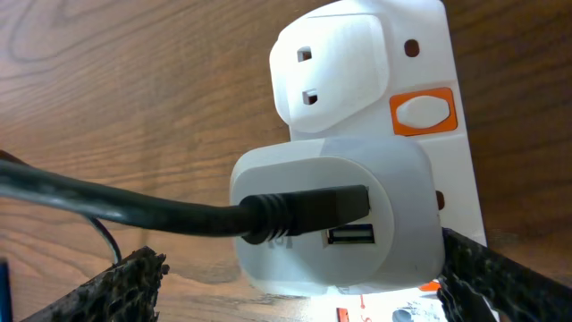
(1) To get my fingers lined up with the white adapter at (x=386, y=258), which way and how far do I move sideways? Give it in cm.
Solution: Right 2.7 centimetres.
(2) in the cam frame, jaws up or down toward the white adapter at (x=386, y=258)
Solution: Up.
